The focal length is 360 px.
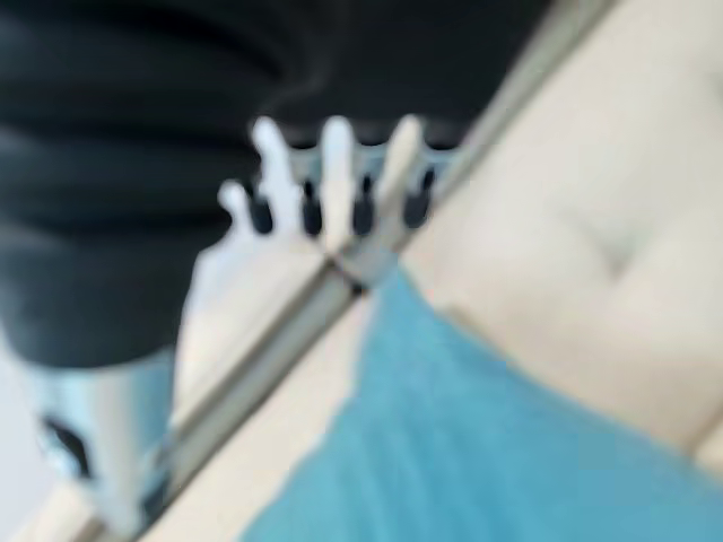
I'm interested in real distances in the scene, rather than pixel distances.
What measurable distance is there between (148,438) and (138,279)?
5.0 centimetres

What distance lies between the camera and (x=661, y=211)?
0.983 feet

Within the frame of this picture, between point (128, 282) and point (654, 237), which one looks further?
point (654, 237)

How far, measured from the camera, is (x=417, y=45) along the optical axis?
0.07 metres

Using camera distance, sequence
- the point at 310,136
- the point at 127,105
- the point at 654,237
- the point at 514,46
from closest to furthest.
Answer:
the point at 127,105 → the point at 514,46 → the point at 310,136 → the point at 654,237

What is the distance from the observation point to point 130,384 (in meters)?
0.08

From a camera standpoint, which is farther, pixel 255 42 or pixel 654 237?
pixel 654 237

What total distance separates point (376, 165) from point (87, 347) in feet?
0.35

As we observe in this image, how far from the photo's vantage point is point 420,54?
0.219 feet

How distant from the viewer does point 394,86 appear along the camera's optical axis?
7.4 cm

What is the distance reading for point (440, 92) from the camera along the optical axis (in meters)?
0.08

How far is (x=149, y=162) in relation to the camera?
0.05 m

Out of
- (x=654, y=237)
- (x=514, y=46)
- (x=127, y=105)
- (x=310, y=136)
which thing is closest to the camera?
(x=127, y=105)

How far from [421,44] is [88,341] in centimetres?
8.2

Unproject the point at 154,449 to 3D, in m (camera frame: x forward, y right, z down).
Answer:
(0.094, -0.050, 0.043)

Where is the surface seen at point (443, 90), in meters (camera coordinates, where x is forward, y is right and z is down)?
(0.076, 0.021, -0.042)

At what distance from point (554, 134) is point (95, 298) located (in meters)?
0.41

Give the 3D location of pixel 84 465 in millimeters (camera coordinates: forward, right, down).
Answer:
(88, -64, 44)

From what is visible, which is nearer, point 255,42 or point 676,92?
point 255,42

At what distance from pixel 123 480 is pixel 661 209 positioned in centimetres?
40.2

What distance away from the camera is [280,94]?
0.06m

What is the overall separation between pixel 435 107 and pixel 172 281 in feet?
0.22

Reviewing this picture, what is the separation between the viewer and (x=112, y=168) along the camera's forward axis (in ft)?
0.16
